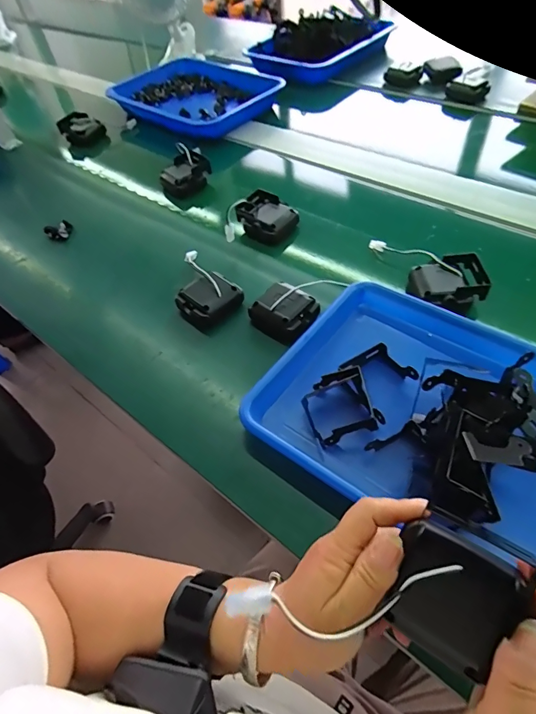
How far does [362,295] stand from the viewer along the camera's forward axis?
0.504 meters

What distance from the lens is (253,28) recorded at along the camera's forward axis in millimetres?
2251

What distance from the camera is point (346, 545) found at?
24.6cm

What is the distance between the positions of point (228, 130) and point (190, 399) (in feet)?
2.154

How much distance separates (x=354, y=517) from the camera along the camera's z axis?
0.826 ft

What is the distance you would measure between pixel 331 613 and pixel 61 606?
192 mm

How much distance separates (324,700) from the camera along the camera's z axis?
1.208ft

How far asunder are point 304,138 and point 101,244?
483 millimetres

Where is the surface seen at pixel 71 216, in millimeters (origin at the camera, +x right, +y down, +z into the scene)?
(-339, -243, 701)

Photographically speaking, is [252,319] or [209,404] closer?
[209,404]

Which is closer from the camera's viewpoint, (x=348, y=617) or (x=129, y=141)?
(x=348, y=617)

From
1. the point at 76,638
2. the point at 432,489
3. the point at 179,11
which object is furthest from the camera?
the point at 179,11

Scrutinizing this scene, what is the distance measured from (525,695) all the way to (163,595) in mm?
219

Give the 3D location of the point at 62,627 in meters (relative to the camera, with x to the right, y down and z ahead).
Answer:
(-0.140, 0.184, 0.276)

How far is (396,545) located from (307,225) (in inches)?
20.33

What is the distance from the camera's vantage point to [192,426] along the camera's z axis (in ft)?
1.370

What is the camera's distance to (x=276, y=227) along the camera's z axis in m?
0.604

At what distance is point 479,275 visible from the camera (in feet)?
1.668

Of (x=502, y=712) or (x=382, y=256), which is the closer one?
(x=502, y=712)

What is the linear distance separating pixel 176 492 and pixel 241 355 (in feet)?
2.900

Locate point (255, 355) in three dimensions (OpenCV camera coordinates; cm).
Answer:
(-1.5, -0.2, 48.0)

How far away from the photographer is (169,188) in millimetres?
723

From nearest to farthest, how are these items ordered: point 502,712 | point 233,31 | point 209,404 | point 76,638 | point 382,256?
point 502,712, point 76,638, point 209,404, point 382,256, point 233,31
